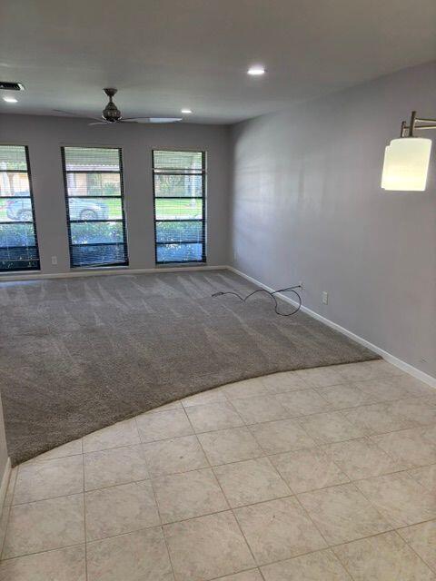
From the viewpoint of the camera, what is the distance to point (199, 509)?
1.95 m

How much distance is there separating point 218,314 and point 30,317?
2.16 metres

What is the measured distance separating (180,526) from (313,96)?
13.4 feet

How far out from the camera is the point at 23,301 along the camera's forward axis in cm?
520

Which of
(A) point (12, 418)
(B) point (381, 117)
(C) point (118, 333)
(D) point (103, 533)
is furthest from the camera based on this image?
(C) point (118, 333)

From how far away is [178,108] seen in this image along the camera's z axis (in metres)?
5.00

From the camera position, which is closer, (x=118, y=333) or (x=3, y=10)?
(x=3, y=10)

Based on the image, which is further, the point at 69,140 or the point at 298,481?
the point at 69,140

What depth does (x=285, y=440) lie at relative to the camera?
248cm

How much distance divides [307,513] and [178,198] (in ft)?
18.8

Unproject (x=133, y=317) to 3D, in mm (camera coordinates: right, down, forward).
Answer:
(-980, 309, 4648)

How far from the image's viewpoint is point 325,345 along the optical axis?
3.89 meters

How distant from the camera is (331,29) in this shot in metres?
2.29

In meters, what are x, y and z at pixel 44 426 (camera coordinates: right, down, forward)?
(-1.11, 0.87, 2.57)

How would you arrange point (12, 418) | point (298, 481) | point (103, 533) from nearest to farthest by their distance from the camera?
point (103, 533) → point (298, 481) → point (12, 418)

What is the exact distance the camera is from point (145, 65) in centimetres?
310

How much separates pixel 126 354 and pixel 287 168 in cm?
306

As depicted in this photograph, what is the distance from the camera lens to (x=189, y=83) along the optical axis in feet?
12.0

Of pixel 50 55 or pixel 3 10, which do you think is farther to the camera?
pixel 50 55

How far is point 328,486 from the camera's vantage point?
6.91 feet

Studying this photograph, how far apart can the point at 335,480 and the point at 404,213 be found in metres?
2.18

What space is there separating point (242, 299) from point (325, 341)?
1689 mm

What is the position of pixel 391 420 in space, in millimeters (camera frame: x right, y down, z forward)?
(1158, 868, 2684)
